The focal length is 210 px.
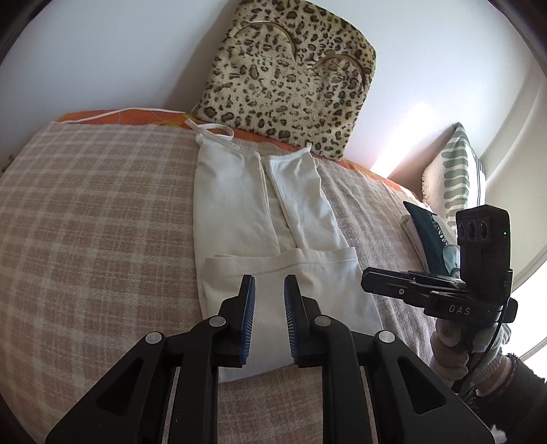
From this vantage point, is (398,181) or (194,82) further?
(398,181)

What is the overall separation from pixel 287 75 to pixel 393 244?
40.9 centimetres

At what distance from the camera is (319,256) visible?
9.54 inches

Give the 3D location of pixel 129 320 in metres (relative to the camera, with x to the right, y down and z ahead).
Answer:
(-0.110, 0.074, 0.127)

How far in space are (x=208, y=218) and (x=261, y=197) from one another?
8.1 centimetres

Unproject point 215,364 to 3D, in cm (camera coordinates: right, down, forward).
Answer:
(-1.9, 4.8, 6.0)

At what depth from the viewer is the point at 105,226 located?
16.4 cm

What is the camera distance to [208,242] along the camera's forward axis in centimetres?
19.8

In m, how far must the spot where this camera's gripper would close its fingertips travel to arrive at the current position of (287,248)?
0.104

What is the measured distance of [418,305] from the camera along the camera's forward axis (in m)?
0.130

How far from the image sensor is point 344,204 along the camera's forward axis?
1.175 feet

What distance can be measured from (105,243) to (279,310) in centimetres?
17.8

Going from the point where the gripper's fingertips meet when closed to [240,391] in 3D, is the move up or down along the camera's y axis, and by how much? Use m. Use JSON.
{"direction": "down", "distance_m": 0.092}

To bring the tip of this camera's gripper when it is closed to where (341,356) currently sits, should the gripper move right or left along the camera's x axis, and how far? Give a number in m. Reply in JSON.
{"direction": "right", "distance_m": 0.023}

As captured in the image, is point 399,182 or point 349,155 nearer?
point 349,155

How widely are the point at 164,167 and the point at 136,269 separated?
5.88 inches

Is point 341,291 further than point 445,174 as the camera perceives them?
No

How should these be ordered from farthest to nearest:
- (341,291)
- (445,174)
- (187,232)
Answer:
(445,174) → (341,291) → (187,232)

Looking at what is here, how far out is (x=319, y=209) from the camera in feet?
0.974

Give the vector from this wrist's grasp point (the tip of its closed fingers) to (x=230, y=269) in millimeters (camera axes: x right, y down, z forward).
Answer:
(-36, 5, 59)

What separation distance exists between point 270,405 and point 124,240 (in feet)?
0.637

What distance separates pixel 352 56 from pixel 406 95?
296mm

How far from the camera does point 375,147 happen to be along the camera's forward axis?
2.138 feet

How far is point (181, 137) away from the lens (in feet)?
1.008

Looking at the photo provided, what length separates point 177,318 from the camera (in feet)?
0.483

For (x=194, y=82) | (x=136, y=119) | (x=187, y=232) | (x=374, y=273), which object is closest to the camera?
(x=374, y=273)

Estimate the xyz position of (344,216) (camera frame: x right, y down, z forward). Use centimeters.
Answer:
(12.2, -1.7, 33.1)
